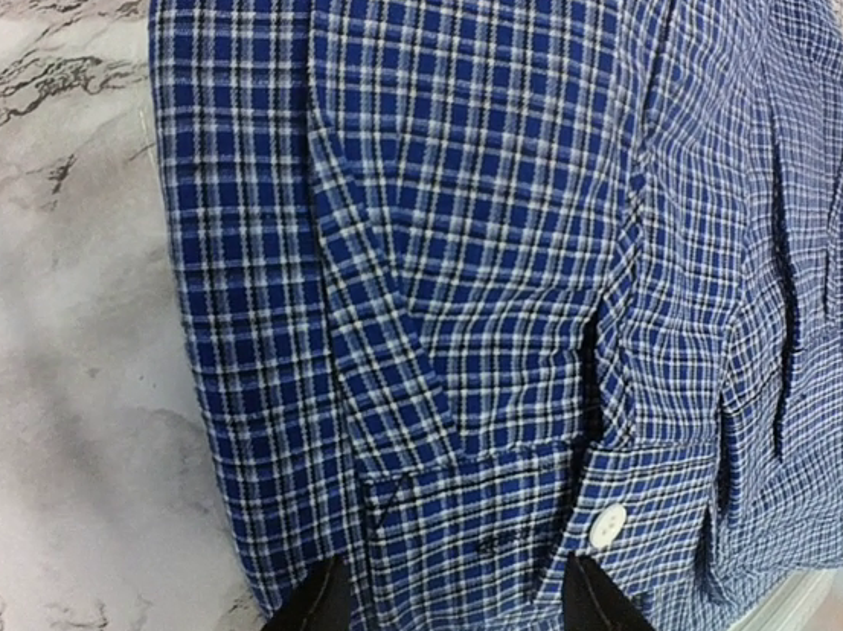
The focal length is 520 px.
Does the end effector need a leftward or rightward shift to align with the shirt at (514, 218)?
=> I'm going with right.
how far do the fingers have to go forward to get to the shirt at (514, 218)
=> Around 3.5 centimetres to go.
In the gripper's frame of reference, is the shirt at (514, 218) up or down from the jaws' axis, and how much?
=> You'd move 6.3 centimetres up.
